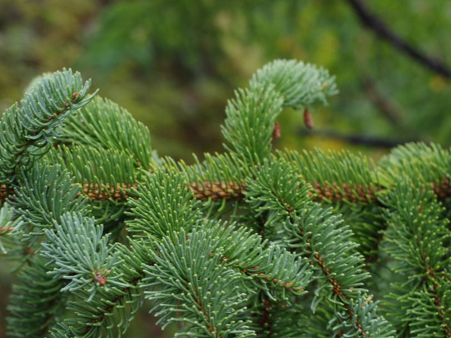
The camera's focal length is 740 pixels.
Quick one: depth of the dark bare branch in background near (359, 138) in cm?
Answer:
81.6 cm
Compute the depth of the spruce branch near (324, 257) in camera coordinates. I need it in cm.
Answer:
37.4 cm
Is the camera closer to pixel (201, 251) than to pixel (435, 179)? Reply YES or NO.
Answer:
YES
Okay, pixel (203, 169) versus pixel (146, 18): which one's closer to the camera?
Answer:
Pixel (203, 169)
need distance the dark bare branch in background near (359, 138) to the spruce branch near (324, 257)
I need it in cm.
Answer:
48.1 cm
